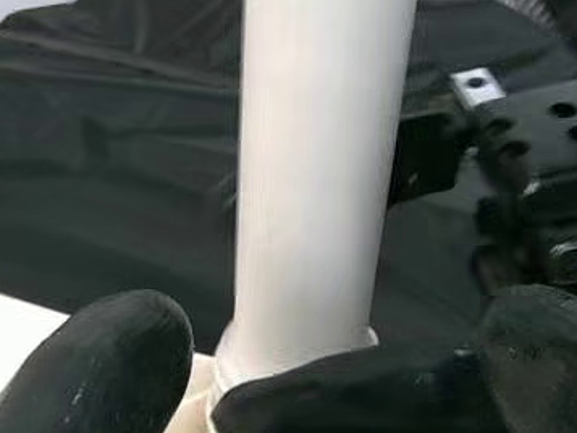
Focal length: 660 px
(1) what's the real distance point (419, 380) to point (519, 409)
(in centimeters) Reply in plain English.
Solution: Around 3.6 cm.
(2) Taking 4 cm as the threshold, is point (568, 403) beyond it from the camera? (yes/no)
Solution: Yes
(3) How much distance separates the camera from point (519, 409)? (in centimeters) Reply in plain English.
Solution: Roughly 8.8 cm from the viewpoint.
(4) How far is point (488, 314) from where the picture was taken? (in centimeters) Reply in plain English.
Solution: About 10.1 cm.
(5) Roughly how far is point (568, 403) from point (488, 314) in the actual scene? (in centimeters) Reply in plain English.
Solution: Around 2.6 cm, point to point.
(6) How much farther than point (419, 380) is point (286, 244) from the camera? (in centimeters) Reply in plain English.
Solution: Roughly 3.4 cm farther from the camera.
